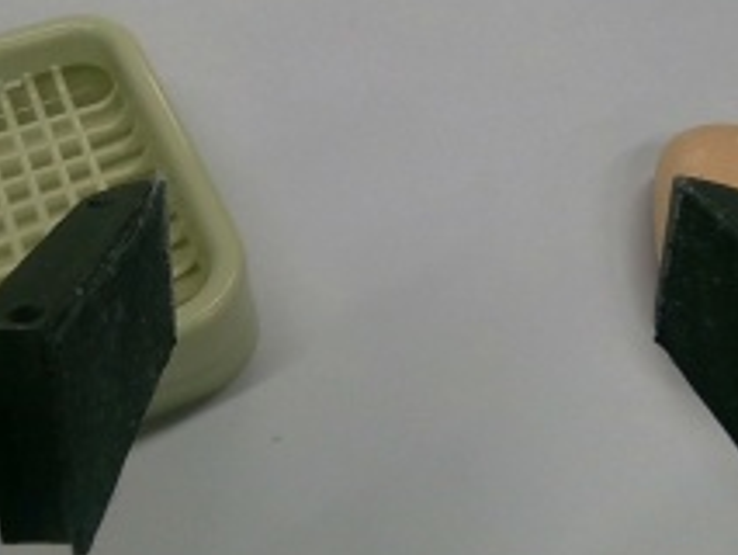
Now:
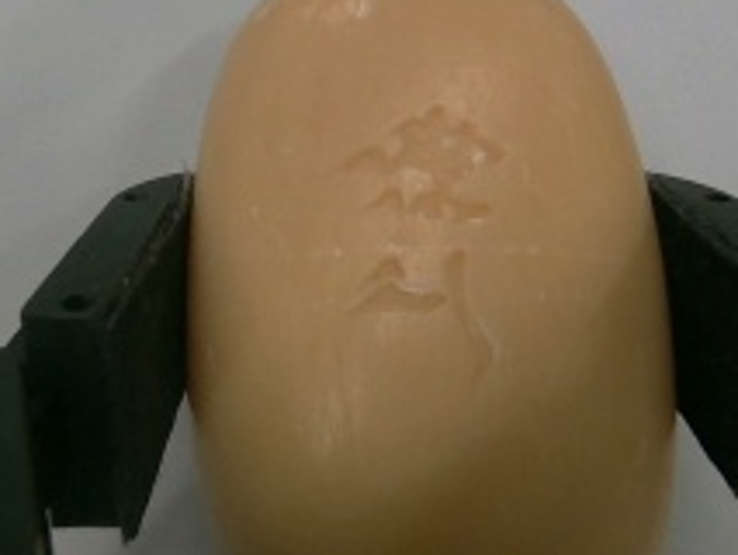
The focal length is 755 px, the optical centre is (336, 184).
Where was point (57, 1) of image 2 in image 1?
[542, 105]
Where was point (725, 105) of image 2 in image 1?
out of view
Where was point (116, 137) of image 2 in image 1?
[580, 173]
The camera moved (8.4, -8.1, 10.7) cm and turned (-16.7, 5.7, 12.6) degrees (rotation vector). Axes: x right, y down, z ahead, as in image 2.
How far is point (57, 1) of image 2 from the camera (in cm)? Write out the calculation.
Match in image 1: (542, 105)
Lens distortion: small
Corrected for the turn = (542, 105) rotated by (16.7, -5.7, -12.6) degrees = (429, -165)
Parallax in x = 429 - 57 = 372 px
Pixels from centre = 429 - 336 = 93 px
Depth = (focal length * move right - pixels from centre * move ahead) / parallax = (755 * 8.4 - 93 * 10.7) / 372 = (6342 - 995.1) / 372 = 5346.9 / 372 = 14.4 cm
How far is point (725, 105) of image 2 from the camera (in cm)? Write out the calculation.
Match in image 1: out of view, so can't triangulate
Estimated depth ~ 13.5 cm
